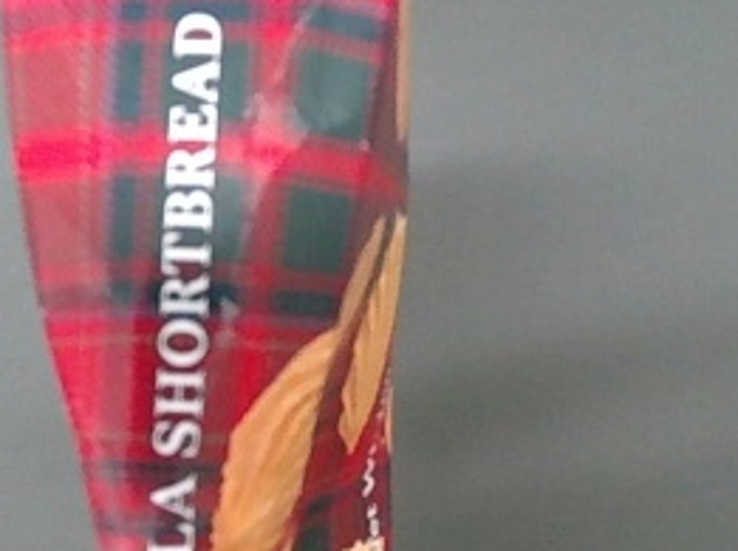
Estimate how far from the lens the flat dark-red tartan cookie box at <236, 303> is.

9.6 centimeters.

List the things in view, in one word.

Shortbread

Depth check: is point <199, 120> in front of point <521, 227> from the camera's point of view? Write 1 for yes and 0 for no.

1

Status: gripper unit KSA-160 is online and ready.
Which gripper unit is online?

The gripper unit online is KSA-160.

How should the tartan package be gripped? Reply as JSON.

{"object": "tartan package", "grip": "gentle", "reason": "contents may break"}

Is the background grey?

Yes, it's grey.

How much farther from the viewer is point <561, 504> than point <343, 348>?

30.3 centimeters.

